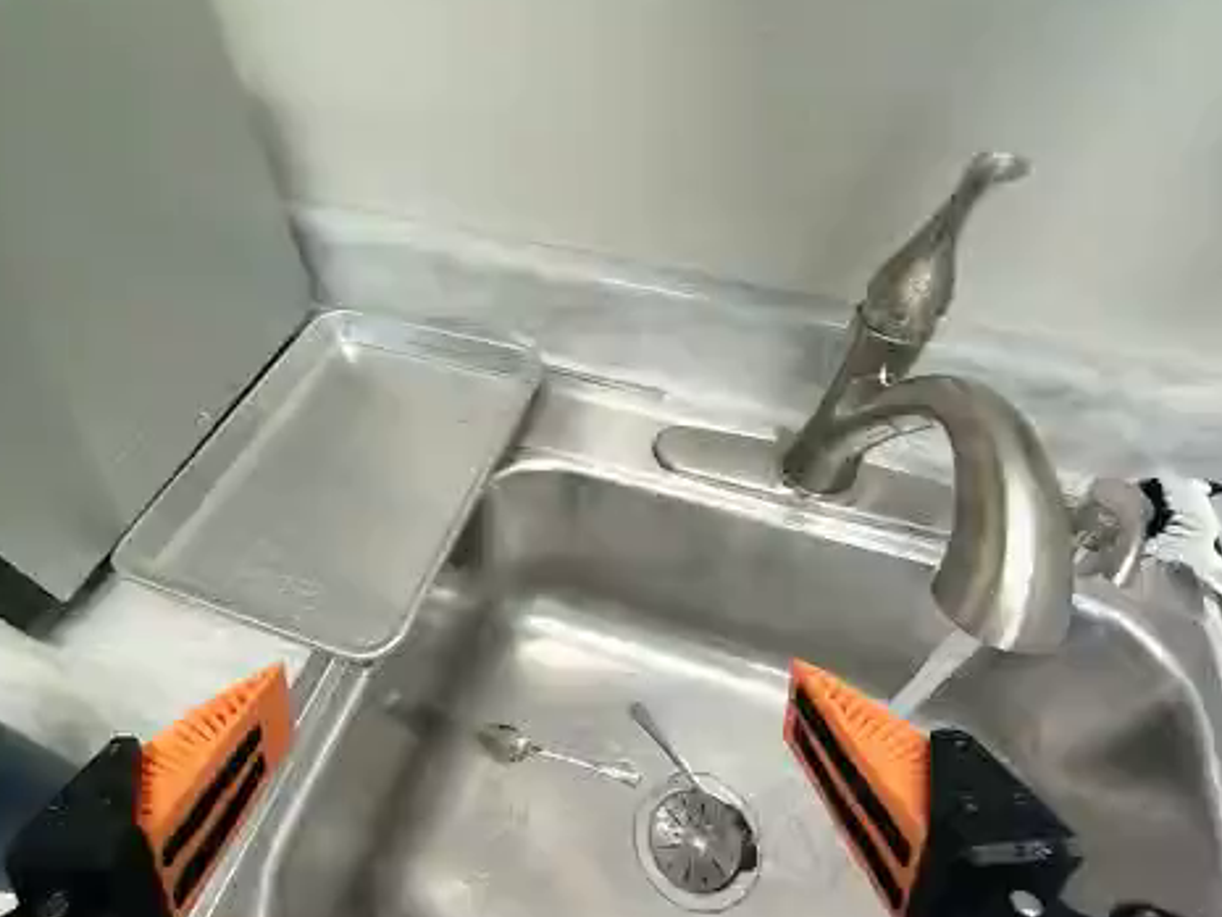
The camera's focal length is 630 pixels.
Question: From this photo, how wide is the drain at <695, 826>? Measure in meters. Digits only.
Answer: 0.107

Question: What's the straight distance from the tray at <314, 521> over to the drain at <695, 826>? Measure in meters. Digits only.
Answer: 0.435

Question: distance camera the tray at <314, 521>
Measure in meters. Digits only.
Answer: 0.503

